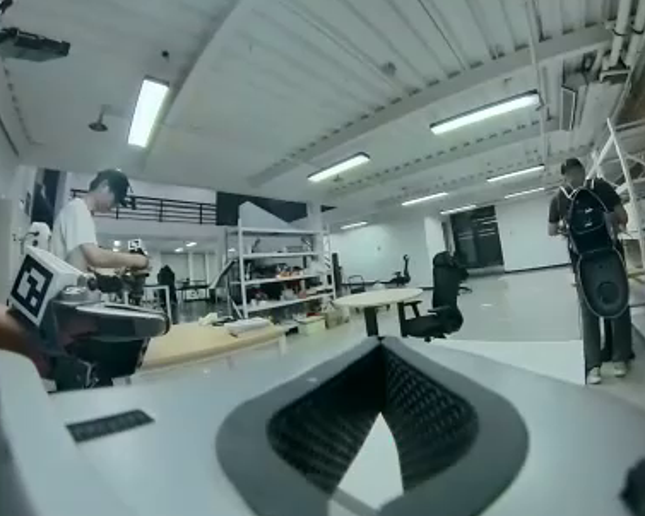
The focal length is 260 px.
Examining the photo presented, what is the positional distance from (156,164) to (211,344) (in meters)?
3.503

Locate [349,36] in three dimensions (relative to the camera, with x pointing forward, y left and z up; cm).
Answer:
(159.4, -13.5, 173.0)

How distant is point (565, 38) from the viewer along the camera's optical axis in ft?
3.535

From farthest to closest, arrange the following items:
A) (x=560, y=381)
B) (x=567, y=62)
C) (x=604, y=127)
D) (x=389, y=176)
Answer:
(x=389, y=176)
(x=604, y=127)
(x=567, y=62)
(x=560, y=381)

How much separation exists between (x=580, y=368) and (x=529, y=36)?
2375mm

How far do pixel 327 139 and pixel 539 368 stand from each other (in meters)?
3.398

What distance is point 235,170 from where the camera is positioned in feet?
14.259

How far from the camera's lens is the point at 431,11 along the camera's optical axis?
4.084 feet

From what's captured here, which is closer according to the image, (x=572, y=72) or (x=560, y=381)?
(x=560, y=381)

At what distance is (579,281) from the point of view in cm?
115.6

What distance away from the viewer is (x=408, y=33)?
4.915 feet

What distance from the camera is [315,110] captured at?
2671 millimetres

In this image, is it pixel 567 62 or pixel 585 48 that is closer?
pixel 585 48

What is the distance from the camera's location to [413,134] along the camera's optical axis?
3247 millimetres

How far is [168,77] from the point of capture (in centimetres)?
193.2

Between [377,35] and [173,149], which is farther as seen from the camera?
[173,149]

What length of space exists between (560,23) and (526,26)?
1.086 ft

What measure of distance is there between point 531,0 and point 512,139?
2.546 metres

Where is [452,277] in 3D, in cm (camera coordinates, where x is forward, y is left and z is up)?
(239.0, -128.5, -22.9)

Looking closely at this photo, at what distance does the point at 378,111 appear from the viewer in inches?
103.91

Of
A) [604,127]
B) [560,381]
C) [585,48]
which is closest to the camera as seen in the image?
[560,381]

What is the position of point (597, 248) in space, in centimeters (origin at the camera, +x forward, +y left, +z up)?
(106.5, -170.0, -1.4)

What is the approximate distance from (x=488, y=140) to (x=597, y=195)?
282.4 centimetres
